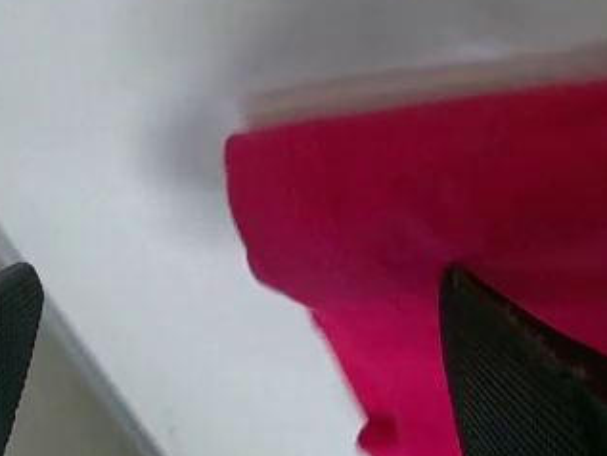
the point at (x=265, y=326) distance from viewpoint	8 in
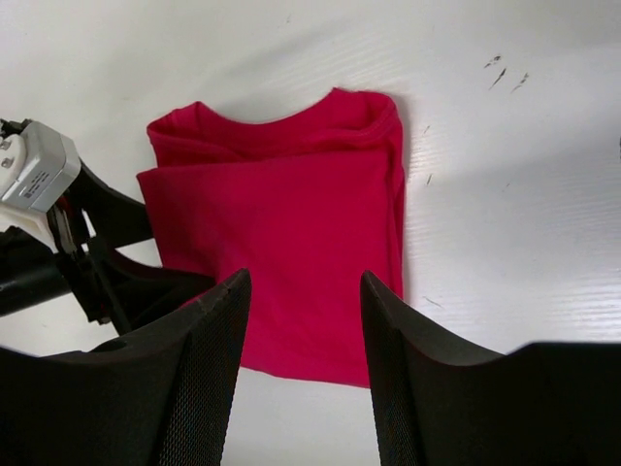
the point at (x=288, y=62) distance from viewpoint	12 in
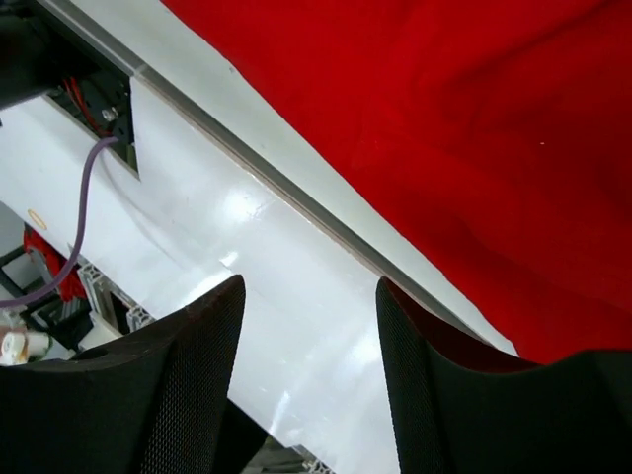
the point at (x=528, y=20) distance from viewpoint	5 in
